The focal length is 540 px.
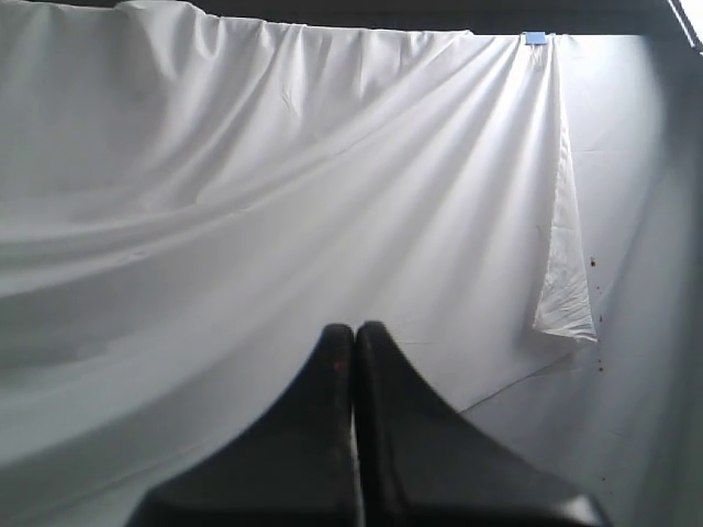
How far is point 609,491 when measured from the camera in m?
1.291

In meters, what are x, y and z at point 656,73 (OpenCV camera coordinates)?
(0.736, -0.399, 1.311)

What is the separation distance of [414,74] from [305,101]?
25.2 centimetres

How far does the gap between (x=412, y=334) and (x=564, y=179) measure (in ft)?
1.670

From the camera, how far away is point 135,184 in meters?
1.141

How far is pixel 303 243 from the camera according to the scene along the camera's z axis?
46.12 inches

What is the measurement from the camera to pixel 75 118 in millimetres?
1147

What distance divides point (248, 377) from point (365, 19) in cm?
92.4

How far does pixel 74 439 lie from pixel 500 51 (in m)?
1.231

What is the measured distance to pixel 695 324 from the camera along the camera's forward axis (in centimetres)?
131.5

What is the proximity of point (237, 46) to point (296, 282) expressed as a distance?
530 millimetres

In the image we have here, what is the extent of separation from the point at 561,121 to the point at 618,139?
0.156m

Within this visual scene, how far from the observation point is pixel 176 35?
1171 millimetres

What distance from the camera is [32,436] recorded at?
107.0 centimetres

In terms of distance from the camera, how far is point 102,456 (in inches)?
43.33

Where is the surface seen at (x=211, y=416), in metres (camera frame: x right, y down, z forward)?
(-0.289, 0.372, 1.139)

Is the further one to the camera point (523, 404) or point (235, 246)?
point (523, 404)

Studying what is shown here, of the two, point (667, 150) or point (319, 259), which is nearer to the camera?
point (319, 259)

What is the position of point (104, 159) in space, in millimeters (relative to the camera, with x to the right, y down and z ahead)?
(-512, -166, 1141)

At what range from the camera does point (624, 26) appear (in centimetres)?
138.7
